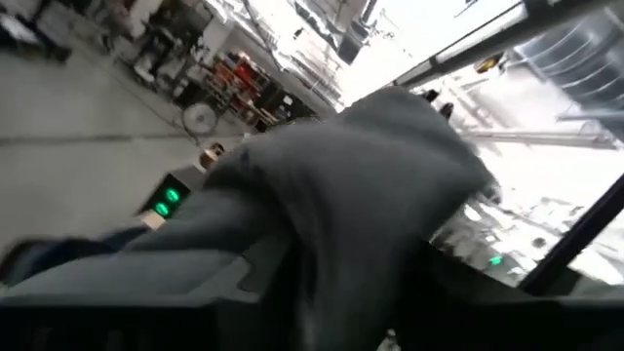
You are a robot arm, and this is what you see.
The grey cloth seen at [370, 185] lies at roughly 8 cm from the camera.
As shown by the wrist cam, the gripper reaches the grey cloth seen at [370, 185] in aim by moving up.
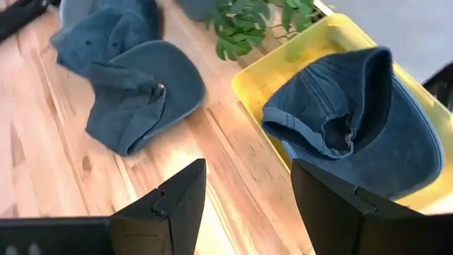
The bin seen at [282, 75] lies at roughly 38 cm from the camera.
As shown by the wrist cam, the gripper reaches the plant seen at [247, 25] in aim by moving up.
